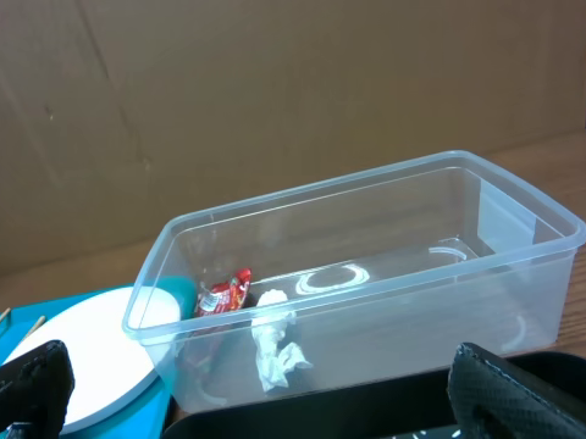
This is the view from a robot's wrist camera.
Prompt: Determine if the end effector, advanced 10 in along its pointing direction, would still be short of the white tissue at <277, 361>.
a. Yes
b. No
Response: b

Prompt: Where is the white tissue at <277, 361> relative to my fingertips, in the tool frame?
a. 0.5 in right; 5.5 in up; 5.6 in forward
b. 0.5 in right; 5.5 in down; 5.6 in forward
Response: b

